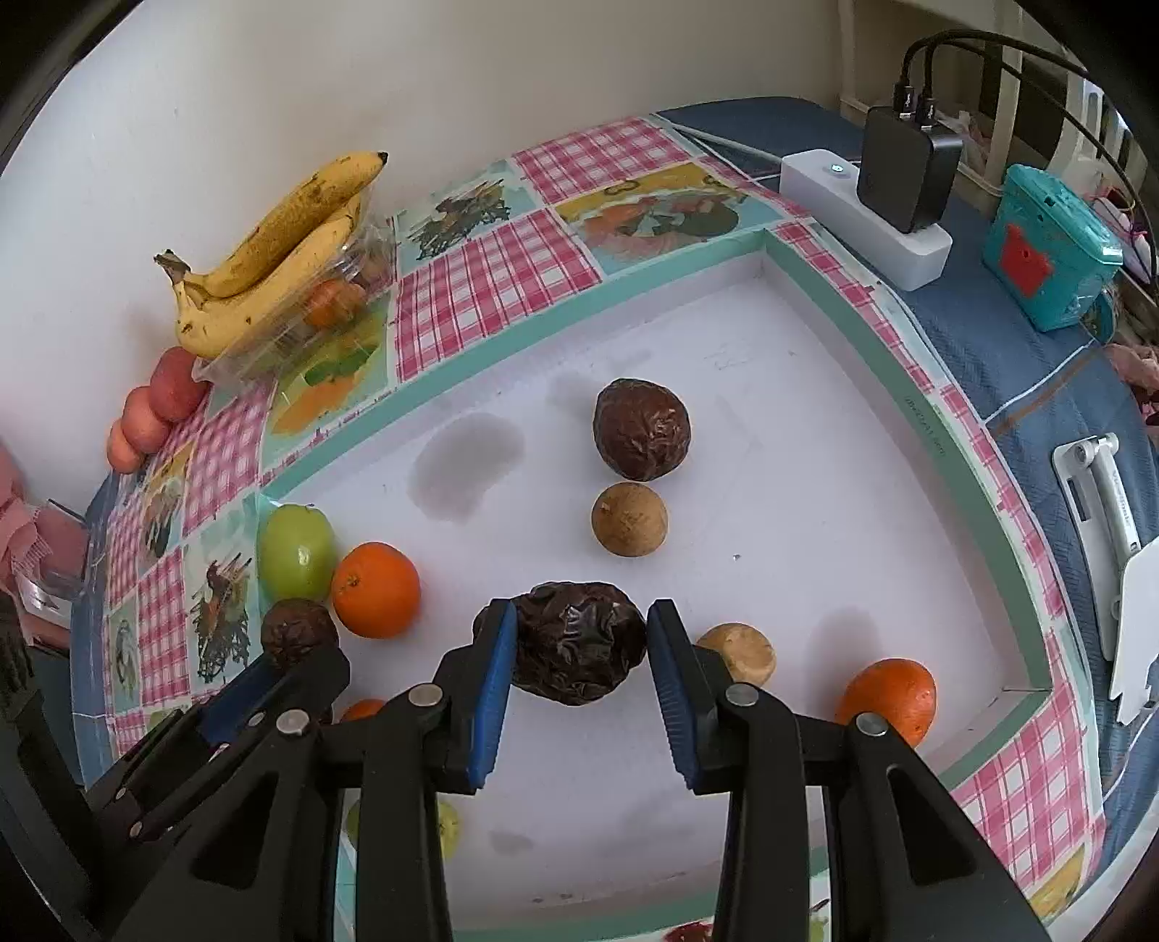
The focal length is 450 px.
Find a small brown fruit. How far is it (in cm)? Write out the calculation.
Position in the image: (629, 520)
Edge pixels: (591, 519), (668, 519)
Size in pixels = 668 − 591 = 77 px
True size ≈ 2.6 cm
Distance from the camera = focal length × true size ÷ size in pixels = 450 × 2.6 ÷ 77 = 15.2 cm
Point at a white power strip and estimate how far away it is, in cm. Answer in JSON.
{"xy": [865, 214], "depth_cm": 16.7}
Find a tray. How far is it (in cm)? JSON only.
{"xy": [797, 435], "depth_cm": 15.9}
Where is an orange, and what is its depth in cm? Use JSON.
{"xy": [887, 698], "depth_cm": 9.8}
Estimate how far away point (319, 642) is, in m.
0.147
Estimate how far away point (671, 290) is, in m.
0.185
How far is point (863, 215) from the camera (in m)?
0.168
